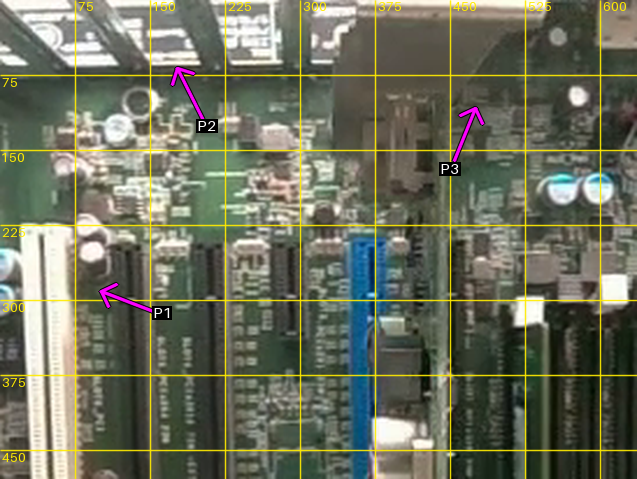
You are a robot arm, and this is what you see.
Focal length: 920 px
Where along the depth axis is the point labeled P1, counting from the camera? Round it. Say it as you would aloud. Twenty-four centimetres
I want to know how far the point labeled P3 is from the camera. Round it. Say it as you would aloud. Twenty-five centimetres
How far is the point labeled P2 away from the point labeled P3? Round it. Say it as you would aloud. Eight centimetres
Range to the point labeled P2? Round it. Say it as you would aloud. Twenty-four centimetres
